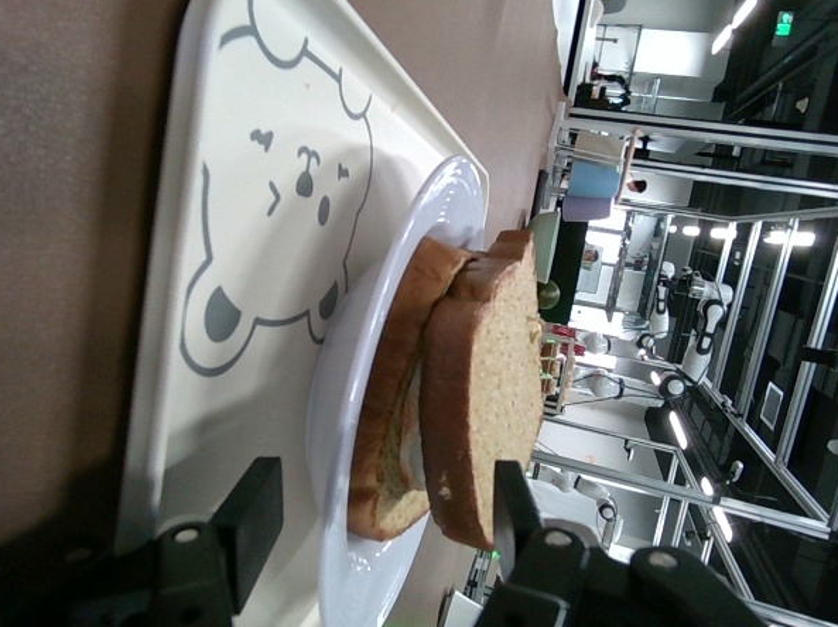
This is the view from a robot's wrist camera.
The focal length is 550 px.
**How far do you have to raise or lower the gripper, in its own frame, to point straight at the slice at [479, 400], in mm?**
up by 20

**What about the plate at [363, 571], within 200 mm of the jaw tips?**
yes

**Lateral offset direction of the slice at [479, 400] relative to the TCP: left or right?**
right

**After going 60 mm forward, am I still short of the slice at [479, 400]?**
no

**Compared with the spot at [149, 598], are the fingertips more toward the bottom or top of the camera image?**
top

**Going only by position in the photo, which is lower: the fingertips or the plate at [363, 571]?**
the plate at [363, 571]

